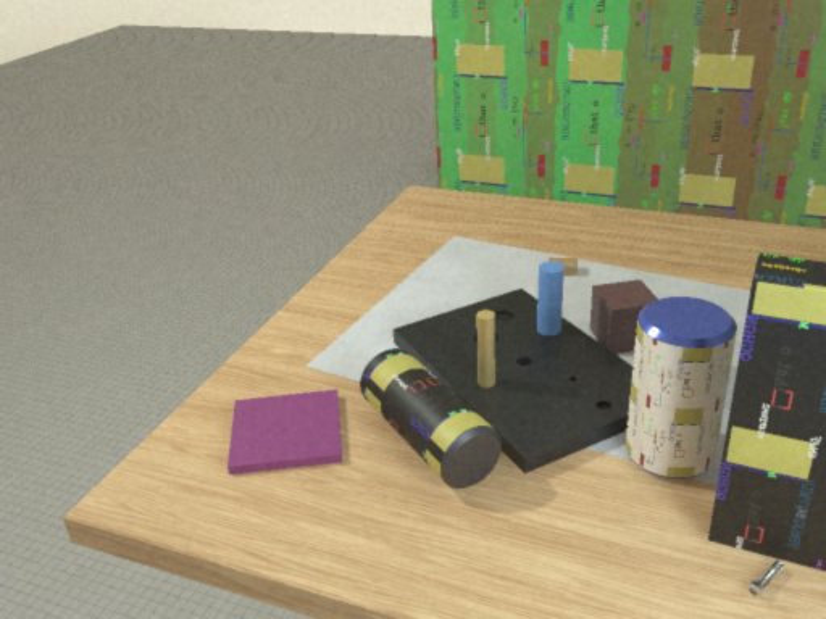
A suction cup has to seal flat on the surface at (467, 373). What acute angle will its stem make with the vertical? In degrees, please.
Roughly 0 degrees.
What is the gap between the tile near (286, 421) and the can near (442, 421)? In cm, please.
Roughly 2.3 centimetres.
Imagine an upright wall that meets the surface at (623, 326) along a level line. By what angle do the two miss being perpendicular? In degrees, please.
Roughly 90 degrees.
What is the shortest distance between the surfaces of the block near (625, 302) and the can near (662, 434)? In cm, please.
Roughly 10.8 centimetres.
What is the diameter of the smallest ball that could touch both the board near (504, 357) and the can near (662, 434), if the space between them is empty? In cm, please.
Roughly 0.5 centimetres.
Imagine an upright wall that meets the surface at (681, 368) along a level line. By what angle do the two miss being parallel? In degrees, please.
Roughly 0 degrees.
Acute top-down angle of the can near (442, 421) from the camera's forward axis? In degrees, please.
Roughly 29 degrees.
